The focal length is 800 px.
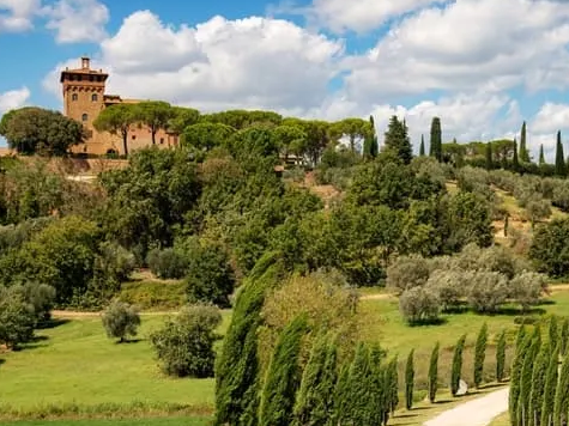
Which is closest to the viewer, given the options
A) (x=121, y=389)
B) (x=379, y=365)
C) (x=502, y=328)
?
(x=379, y=365)

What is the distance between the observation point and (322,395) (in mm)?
26696

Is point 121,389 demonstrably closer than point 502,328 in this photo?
Yes

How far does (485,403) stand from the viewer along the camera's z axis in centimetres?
5301

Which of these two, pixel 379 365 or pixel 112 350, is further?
pixel 112 350

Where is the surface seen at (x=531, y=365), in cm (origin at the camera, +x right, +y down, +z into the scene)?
(1240, 768, 3872)

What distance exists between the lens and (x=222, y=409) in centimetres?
1663

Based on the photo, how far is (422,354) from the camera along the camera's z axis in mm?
63966

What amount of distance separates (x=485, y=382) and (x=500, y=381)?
1213 millimetres

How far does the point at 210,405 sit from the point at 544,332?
27.7 meters

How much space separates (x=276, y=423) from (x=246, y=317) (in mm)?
3707

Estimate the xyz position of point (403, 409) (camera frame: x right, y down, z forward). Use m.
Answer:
(8.51, 14.17, 55.84)

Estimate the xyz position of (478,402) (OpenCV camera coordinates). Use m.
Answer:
(13.51, 13.23, 53.76)

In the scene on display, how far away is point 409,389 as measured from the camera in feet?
180

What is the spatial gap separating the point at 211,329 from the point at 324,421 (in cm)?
3985

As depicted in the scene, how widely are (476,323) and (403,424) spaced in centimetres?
2868

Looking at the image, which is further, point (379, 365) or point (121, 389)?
point (121, 389)

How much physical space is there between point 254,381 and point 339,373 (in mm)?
16662

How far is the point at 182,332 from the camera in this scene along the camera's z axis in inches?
2445

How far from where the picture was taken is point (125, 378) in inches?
2394

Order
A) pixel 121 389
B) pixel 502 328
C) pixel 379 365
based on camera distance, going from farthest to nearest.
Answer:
pixel 502 328 → pixel 121 389 → pixel 379 365

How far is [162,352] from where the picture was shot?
62.6m

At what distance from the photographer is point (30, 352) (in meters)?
72.4
